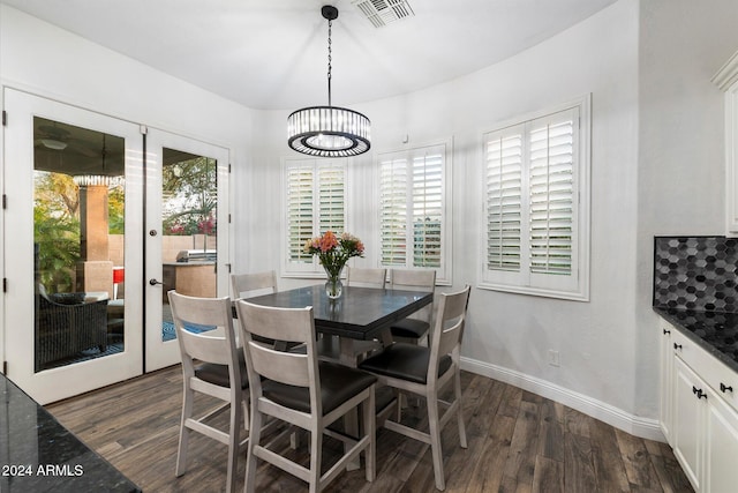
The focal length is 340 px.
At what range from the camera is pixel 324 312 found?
2.09m

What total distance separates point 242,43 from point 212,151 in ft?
4.47

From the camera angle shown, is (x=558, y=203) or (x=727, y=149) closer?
(x=727, y=149)

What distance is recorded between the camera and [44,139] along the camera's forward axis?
269 centimetres

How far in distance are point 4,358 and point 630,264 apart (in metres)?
4.53

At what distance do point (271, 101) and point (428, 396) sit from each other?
3753 millimetres

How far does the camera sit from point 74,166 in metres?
2.83

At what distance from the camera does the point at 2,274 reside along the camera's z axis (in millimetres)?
2488

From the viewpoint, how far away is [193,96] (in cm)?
369

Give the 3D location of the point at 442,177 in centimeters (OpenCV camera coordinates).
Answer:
(76, -72, 353)

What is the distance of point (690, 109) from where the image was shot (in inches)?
83.0

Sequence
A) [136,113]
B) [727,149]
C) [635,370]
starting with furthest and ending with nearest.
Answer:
1. [136,113]
2. [635,370]
3. [727,149]

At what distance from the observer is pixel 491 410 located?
265cm

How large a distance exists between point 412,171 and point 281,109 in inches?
76.6

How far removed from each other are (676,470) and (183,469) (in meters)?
2.81

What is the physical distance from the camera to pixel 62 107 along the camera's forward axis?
2756 mm

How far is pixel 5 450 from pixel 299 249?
383 cm

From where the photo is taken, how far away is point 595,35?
251 centimetres

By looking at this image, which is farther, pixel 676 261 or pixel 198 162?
pixel 198 162

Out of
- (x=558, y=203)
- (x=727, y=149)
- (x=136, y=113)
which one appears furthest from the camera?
(x=136, y=113)

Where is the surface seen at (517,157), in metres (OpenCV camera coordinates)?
(1.31, -0.78, 2.98)

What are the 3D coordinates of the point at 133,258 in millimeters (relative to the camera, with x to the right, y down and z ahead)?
(-2228, 109, 3197)

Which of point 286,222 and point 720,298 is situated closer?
point 720,298
